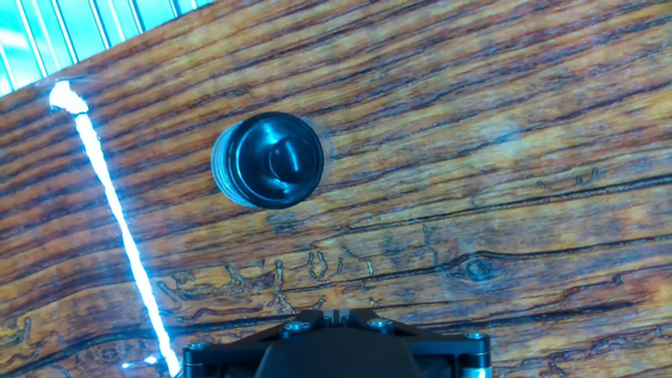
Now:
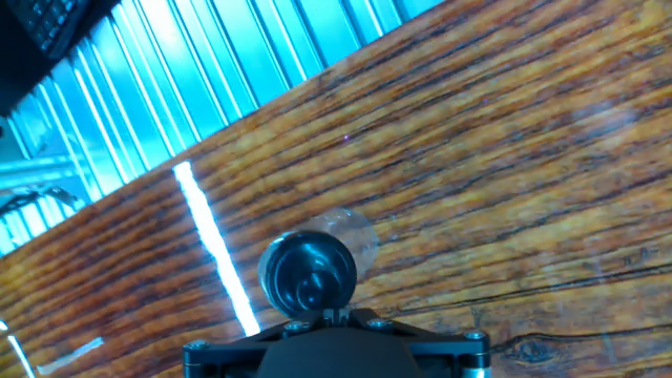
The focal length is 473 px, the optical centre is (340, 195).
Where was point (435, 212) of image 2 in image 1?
[399, 125]
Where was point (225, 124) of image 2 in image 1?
[175, 15]
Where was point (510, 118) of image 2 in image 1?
[486, 31]
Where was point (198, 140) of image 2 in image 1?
[141, 31]
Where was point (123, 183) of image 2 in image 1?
[41, 76]
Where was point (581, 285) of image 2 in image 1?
[532, 203]
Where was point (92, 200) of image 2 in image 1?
out of view
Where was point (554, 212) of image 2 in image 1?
[517, 130]
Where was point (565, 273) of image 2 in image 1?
[519, 191]
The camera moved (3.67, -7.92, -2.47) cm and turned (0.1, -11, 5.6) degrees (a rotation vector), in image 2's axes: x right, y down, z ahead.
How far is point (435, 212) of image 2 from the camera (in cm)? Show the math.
Match in image 1: (399, 125)
Lens distortion: small
With the camera's turn undone = (399, 125) rotated by (-0.1, 11, -5.6) degrees = (487, 113)
Shift in y = 113 - 212 = -99 px
Pixels from centre = 113 - 195 = -82 px
Depth = (focal length * move down - pixels from centre * move ahead) / shift = (473 * (-7.92) - (-82) * (-2.47)) / (-99) = (-3746.16 - 202.54) / (-99) = -3948.7 / (-99) = 39.9 cm
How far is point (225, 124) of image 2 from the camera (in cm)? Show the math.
Match in image 1: (175, 15)
Lens distortion: small
With the camera's turn undone = (175, 15) rotated by (-0.1, 11, -5.6) degrees = (256, 37)
Shift in y = 37 - 124 = -87 px
Pixels from centre = 37 - 195 = -158 px
Depth = (focal length * move down - pixels from centre * move ahead) / shift = (473 * (-7.92) - (-158) * (-2.47)) / (-87) = (-3746.16 - 390.26) / (-87) = -4136.42 / (-87) = 47.5 cm
